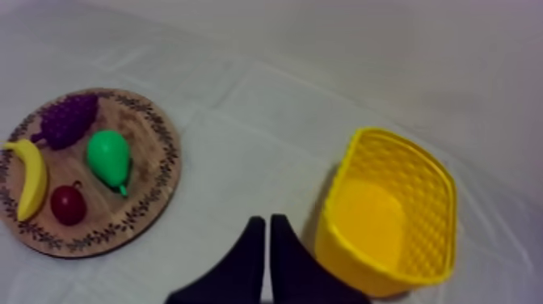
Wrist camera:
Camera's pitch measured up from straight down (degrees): 42
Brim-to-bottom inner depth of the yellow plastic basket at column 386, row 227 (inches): 4.1
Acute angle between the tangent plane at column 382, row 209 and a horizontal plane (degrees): 3
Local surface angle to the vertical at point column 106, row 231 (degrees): 83
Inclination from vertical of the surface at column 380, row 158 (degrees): 6
